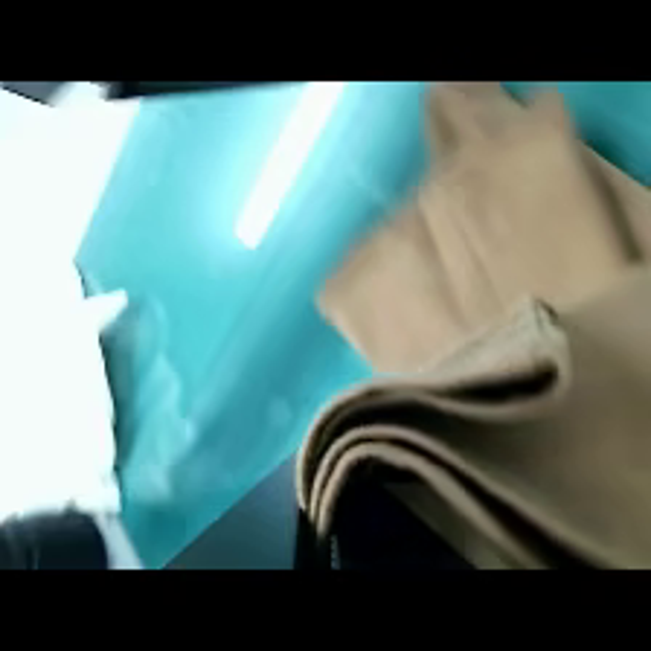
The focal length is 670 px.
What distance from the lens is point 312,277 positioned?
0.512 metres

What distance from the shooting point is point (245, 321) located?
1.867 ft

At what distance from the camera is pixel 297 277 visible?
1.725ft

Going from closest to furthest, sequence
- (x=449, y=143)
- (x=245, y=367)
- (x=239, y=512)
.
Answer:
(x=239, y=512), (x=449, y=143), (x=245, y=367)

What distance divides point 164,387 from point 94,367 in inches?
4.40

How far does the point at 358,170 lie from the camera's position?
485mm

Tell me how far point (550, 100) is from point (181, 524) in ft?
1.501

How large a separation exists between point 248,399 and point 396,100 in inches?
10.23

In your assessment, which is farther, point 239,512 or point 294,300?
point 294,300

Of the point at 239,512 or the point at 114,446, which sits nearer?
the point at 239,512

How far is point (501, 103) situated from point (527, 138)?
33 mm

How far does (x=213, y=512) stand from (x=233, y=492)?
33 mm

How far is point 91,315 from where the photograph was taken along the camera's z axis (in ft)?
2.362

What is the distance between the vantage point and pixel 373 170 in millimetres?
473

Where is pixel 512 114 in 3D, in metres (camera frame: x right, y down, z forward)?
(0.131, -0.141, 0.380)

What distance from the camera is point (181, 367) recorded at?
0.630 meters

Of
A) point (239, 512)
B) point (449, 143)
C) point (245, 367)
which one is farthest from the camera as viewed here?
point (245, 367)

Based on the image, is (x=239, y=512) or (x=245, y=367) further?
(x=245, y=367)

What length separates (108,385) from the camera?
0.711 meters

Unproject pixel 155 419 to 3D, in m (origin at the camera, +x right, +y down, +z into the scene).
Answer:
(-0.125, 0.057, 0.655)

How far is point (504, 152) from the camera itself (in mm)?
377

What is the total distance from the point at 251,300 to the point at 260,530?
0.430m

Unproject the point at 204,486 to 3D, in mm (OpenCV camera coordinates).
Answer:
(-70, 113, 600)
